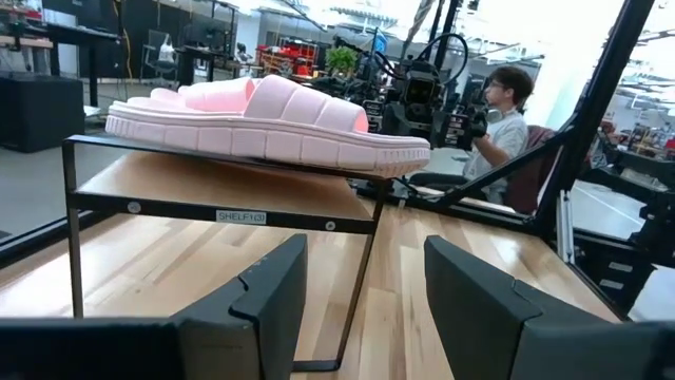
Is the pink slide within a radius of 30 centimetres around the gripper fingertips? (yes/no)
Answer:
Yes
